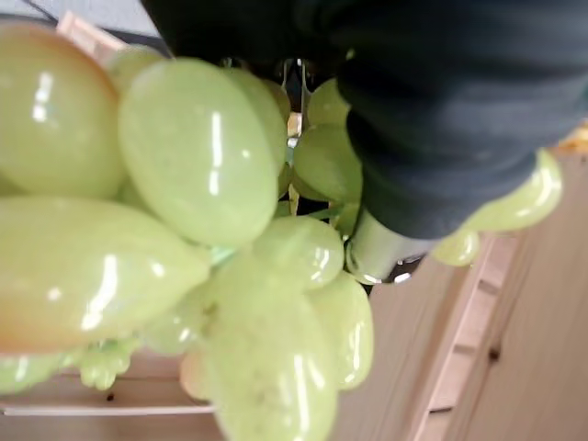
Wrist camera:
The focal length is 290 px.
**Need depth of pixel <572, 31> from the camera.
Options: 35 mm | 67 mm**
35 mm

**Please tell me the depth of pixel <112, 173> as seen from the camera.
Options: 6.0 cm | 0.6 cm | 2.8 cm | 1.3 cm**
6.0 cm

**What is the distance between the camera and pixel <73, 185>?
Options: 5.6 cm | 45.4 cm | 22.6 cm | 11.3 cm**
5.6 cm

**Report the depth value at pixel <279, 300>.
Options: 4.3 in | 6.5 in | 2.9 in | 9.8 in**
2.9 in

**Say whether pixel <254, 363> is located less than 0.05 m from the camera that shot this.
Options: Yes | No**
No

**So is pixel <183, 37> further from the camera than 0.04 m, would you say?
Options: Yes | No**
Yes

